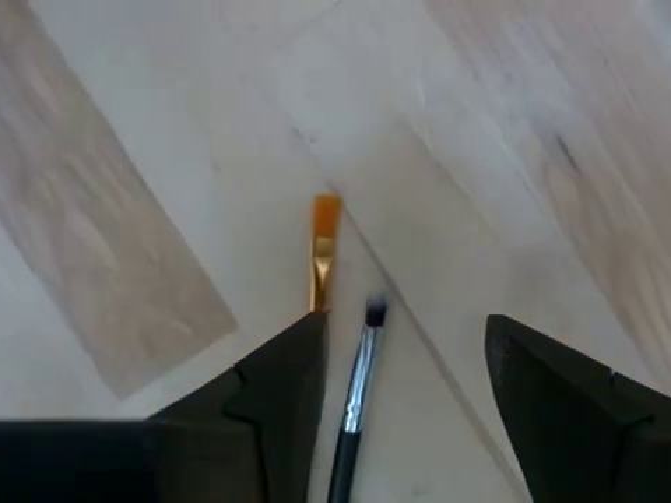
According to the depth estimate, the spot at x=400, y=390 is 126 millimetres from the camera.
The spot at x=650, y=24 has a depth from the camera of 104 millimetres.
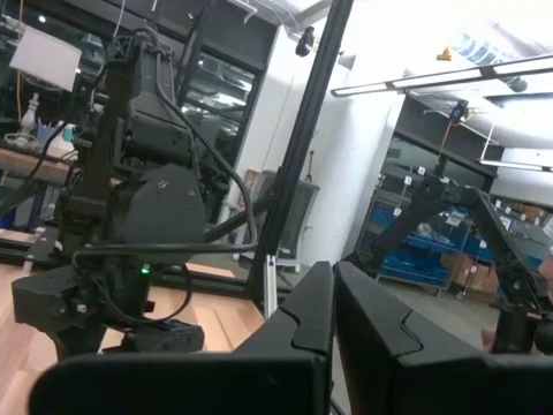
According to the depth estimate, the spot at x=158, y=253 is 280 millimetres from the camera.
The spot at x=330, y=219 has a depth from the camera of 4070 millimetres.
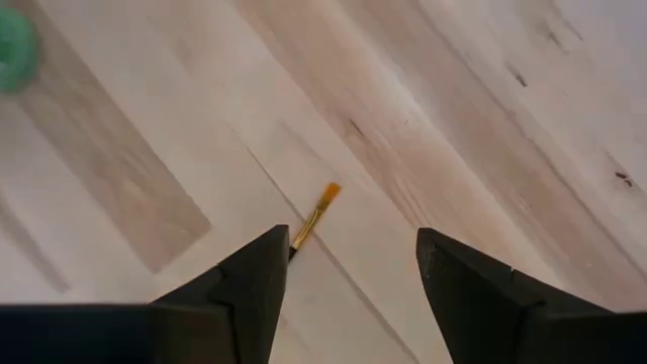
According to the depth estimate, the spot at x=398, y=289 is 183 millimetres from the camera.
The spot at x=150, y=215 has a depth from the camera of 193 millimetres.
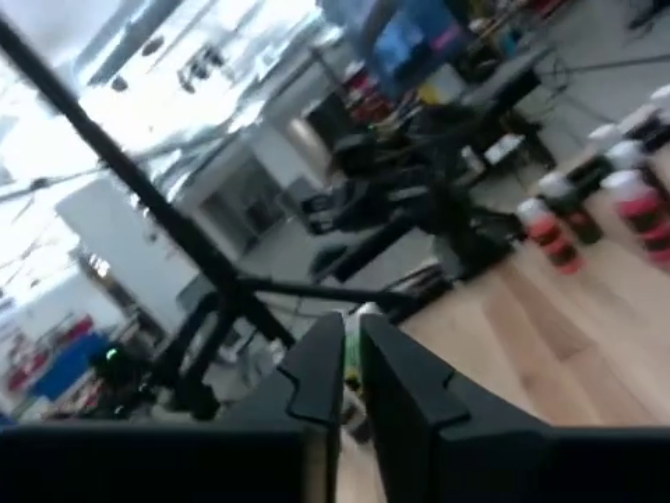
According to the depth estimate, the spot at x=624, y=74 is 3637 millimetres from the camera.
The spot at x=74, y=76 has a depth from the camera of 3841 millimetres.
